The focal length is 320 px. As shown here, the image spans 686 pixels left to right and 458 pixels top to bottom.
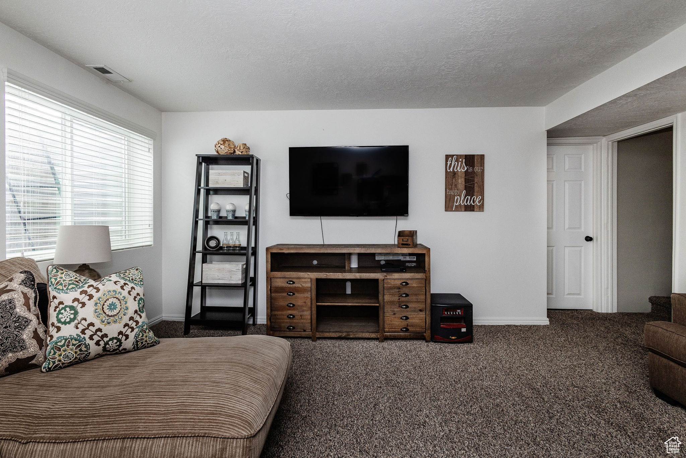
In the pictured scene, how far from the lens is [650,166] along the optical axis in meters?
3.73

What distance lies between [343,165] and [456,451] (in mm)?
2542

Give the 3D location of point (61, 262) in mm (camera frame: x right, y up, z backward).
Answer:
(-1793, -215, -2025)

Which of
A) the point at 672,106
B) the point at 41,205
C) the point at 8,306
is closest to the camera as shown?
the point at 8,306

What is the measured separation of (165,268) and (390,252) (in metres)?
2.53

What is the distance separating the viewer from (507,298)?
343cm

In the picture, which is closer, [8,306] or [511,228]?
[8,306]

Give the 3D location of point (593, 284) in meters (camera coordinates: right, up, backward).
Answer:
(3.02, -0.66, -3.83)

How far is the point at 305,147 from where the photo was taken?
3408mm

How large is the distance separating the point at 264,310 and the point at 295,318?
2.11 ft

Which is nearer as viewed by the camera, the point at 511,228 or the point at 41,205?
the point at 41,205

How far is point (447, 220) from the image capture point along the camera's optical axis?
343cm

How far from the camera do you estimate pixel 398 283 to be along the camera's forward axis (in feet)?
9.65

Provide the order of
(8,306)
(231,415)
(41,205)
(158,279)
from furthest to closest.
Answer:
(158,279), (41,205), (8,306), (231,415)

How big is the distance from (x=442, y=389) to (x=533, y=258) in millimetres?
2054

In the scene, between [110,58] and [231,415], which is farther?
[110,58]

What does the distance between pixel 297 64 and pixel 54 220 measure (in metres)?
2.13

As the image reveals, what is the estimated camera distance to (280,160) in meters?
3.48

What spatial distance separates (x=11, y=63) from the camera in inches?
78.0

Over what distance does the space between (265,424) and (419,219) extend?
8.58 ft

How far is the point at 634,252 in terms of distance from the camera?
3.74 meters

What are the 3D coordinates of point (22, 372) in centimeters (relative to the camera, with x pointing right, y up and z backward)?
(-142, -64, -141)

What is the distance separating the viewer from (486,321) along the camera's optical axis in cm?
343
